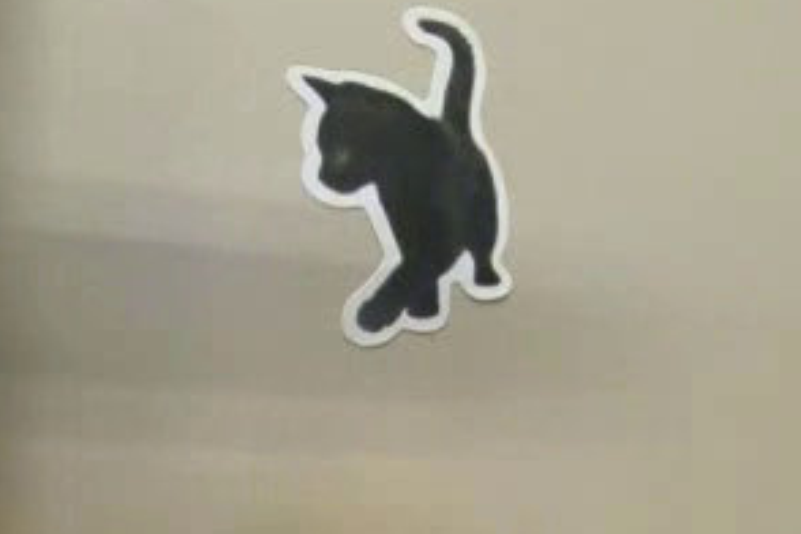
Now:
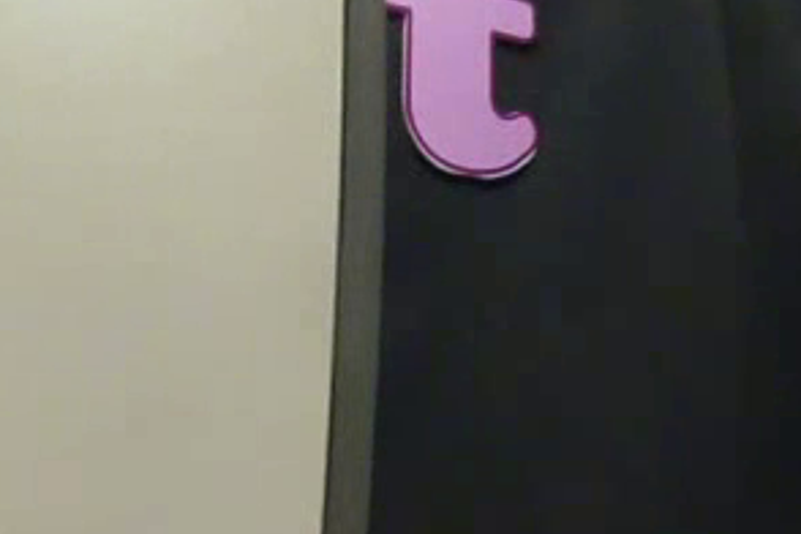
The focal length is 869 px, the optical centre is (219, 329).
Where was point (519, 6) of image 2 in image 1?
out of view
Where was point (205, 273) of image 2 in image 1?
out of view
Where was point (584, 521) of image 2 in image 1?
out of view
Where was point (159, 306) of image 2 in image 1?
out of view
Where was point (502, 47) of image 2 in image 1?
out of view
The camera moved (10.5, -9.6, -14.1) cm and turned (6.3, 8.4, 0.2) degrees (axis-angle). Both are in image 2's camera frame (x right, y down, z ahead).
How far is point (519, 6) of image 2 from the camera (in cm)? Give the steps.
Match in image 1: out of view, so can't triangulate
Depth by eye ~ 89.2 cm
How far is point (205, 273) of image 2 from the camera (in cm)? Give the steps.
Match in image 1: out of view, so can't triangulate
Depth by eye ~ 30.1 cm
